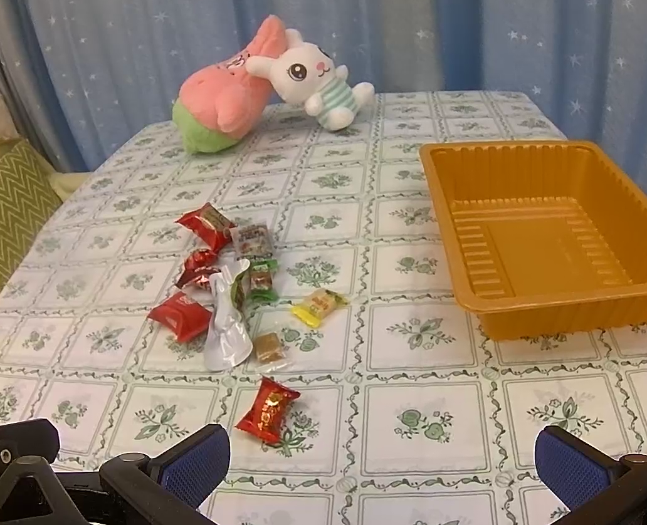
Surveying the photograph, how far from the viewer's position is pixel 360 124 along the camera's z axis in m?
0.73

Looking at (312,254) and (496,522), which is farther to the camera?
(312,254)

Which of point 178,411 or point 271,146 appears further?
point 271,146

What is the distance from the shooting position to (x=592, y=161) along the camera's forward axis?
0.46 metres

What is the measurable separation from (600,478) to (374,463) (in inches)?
8.57

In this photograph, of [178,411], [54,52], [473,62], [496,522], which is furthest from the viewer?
[54,52]

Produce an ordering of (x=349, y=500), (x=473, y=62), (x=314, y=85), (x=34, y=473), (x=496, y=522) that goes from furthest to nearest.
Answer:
(x=473, y=62), (x=314, y=85), (x=349, y=500), (x=496, y=522), (x=34, y=473)

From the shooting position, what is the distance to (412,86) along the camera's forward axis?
86.1 centimetres

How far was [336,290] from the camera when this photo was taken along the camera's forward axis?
0.42m

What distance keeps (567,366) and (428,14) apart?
690 millimetres

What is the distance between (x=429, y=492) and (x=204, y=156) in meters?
0.62

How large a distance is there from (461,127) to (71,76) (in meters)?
1.20

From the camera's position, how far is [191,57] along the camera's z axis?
1045mm

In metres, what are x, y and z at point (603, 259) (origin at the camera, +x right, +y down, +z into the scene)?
(0.270, -0.009, 0.401)

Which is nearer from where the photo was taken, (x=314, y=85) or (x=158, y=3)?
(x=314, y=85)

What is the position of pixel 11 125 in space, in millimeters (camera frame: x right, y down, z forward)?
(-1015, -467, 1233)

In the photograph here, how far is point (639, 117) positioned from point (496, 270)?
0.67 m

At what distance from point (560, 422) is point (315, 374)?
0.18 meters

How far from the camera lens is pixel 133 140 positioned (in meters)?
0.89

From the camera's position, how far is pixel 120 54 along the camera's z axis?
111.7cm

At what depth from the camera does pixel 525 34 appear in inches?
30.29

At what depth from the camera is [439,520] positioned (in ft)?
0.79

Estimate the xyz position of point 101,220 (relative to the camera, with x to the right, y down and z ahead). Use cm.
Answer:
(-31.6, -6.5, 61.5)
